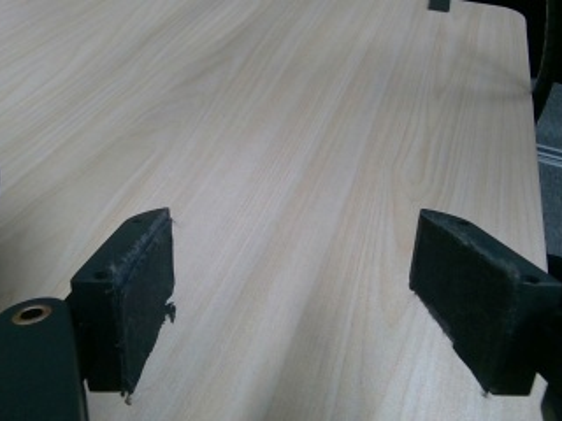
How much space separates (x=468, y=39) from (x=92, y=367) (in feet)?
1.336

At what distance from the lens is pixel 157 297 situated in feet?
0.285

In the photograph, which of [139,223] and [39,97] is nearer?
[139,223]

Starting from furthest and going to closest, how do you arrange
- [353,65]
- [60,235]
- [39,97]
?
[353,65] → [39,97] → [60,235]

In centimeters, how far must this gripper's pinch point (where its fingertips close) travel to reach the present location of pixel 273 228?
9.4

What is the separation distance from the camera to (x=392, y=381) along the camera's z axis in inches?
6.24

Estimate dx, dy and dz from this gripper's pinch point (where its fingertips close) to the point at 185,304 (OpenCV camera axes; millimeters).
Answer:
(-48, 36, 62)

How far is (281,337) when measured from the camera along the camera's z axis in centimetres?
16.8

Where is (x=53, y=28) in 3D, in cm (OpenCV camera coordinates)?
(-21.5, -17.2, 34.7)

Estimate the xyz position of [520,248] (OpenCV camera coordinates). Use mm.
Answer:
(126, 20, 206)

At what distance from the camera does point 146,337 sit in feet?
0.264

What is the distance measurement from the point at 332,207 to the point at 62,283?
146 mm

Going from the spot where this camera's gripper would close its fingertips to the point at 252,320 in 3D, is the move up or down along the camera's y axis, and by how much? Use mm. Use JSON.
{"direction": "down", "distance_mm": 42}

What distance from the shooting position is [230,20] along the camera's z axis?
371mm

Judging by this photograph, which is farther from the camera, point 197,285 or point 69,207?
point 69,207

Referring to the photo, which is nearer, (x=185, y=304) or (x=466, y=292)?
(x=466, y=292)

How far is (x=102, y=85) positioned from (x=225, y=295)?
0.210m

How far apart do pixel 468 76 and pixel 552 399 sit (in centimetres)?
30.8

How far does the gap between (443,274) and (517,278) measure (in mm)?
21

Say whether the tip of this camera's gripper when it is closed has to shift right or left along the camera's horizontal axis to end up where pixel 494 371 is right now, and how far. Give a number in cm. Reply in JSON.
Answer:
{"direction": "right", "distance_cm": 3.8}

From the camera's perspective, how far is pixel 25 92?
279 millimetres

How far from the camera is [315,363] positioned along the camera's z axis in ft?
0.529

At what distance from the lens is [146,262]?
0.260 feet

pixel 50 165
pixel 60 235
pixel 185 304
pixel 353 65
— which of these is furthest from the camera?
pixel 353 65

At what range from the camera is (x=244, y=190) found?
22.6 cm

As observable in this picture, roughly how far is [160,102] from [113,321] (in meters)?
0.242

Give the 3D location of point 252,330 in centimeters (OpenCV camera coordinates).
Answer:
(-1.3, 5.4, 16.9)
